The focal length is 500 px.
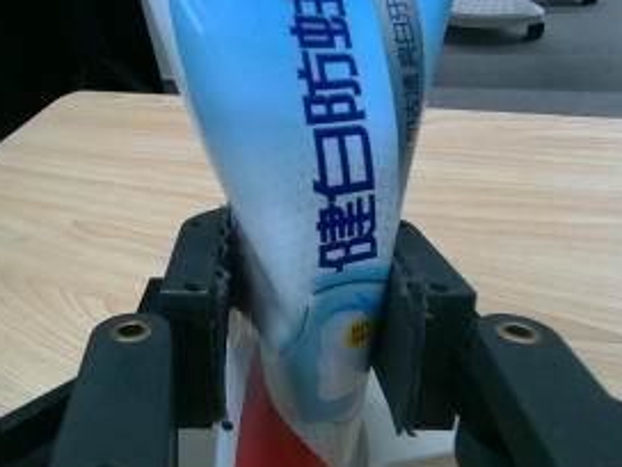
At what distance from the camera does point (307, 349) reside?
8.4 cm

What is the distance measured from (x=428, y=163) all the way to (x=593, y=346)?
151 mm

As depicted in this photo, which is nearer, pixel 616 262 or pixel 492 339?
pixel 492 339

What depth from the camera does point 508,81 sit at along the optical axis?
155.7 cm

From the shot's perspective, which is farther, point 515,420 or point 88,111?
point 88,111

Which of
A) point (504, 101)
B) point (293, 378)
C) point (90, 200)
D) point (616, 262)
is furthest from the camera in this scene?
point (504, 101)

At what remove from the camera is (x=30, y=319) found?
275 mm

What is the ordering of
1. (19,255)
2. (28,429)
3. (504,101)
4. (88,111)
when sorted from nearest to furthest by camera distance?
(28,429) → (19,255) → (88,111) → (504,101)

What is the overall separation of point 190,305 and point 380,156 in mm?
37

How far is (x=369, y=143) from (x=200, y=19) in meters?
0.031

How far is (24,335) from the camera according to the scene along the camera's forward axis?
0.267 meters

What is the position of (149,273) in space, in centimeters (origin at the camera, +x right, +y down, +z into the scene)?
(-9.8, 2.4, 29.2)

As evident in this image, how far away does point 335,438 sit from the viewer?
0.093 metres

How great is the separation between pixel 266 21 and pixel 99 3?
4.867 feet

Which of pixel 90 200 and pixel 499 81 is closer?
pixel 90 200

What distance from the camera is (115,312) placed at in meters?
0.273

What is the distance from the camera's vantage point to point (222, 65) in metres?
0.070

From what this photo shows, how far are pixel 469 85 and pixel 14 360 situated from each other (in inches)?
60.98

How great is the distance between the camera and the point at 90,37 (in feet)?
4.269

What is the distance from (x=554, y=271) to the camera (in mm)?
266

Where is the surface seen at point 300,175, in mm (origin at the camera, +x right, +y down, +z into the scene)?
(-2, -9, 75)

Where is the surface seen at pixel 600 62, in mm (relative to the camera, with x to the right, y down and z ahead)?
(854, -509, 1572)
